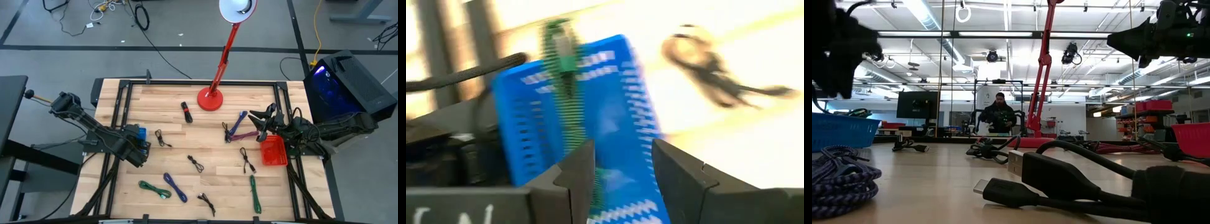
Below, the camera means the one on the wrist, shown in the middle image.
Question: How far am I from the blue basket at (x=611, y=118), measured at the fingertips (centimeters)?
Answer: The blue basket at (x=611, y=118) is 9.6 cm away.

